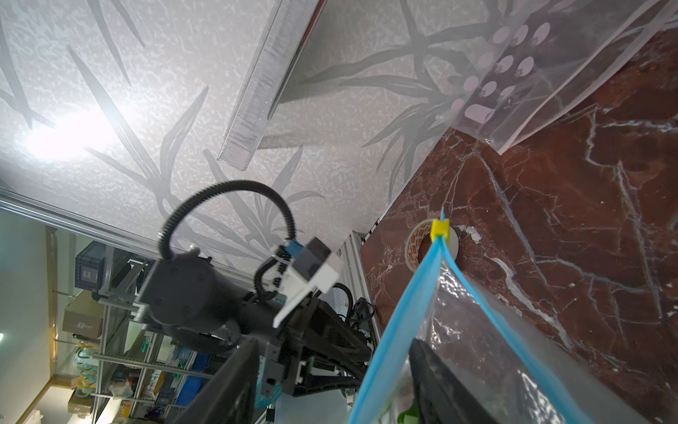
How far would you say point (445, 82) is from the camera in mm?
534

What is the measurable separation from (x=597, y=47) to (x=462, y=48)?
26.2cm

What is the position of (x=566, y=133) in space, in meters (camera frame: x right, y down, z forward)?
(0.291, -0.093, 0.294)

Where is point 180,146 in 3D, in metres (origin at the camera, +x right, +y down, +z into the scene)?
(-0.354, -0.147, 0.560)

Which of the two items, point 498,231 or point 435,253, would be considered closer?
point 435,253

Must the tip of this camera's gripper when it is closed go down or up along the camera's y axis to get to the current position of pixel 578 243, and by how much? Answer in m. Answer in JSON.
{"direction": "up", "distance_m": 0.022}

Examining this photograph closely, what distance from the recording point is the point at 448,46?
499 mm

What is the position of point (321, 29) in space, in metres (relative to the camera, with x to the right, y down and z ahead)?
(-0.019, -0.342, 0.473)

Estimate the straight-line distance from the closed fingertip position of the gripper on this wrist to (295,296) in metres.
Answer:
0.143

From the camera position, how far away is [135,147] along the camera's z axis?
55.1 centimetres

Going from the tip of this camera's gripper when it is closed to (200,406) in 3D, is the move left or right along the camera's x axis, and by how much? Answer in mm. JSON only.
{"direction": "left", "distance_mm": 35}

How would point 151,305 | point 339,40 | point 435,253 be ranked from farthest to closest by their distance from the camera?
point 339,40 > point 151,305 > point 435,253

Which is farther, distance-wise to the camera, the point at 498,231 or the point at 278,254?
the point at 498,231

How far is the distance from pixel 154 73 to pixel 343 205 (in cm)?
50.0

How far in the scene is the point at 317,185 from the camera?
637 millimetres

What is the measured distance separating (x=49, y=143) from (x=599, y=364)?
0.960m

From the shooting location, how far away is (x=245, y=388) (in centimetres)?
8.2

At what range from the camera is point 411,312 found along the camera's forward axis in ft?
0.335

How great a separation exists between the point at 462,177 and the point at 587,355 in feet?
0.889

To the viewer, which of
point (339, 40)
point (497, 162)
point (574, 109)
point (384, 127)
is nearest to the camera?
point (574, 109)

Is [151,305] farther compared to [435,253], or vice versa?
[151,305]

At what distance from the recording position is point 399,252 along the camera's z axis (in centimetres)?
49.0

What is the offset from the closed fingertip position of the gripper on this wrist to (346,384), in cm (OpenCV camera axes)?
(1.6, 11.6, 15.3)

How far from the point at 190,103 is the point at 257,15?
0.719ft

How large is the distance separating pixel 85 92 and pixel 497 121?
0.776 meters

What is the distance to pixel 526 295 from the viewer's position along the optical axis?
0.267 m

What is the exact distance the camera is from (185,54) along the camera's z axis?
0.472m
